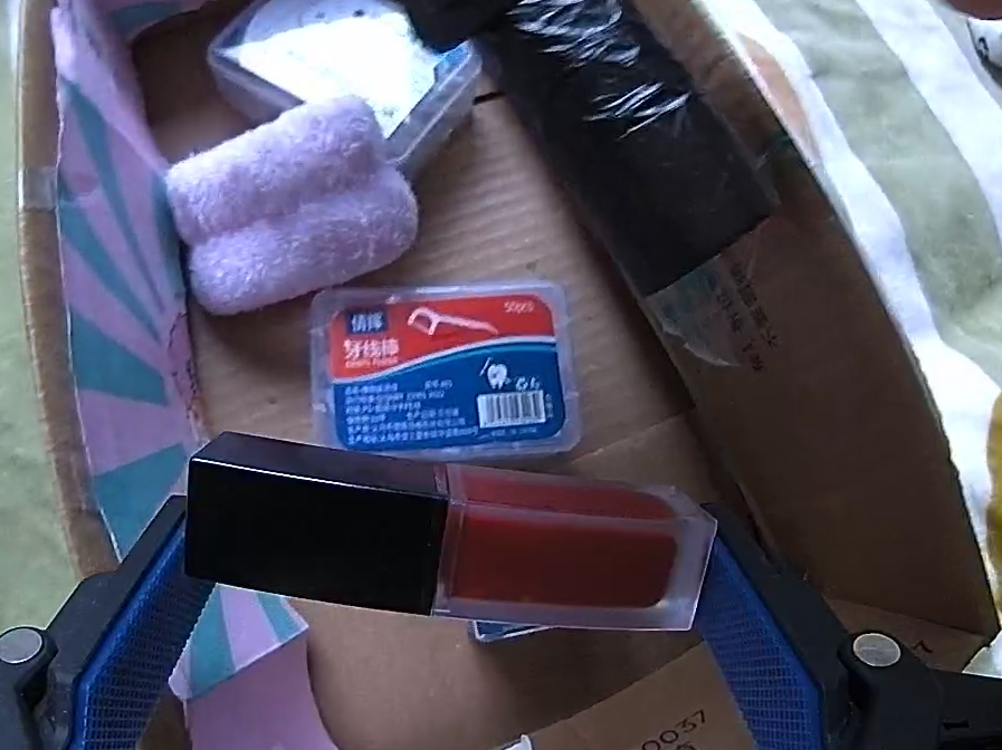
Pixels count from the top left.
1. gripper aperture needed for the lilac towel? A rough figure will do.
70 mm
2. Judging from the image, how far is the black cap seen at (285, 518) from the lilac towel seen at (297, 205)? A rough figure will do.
127 mm
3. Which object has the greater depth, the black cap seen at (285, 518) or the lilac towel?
The lilac towel
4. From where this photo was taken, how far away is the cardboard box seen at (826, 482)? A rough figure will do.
175 mm
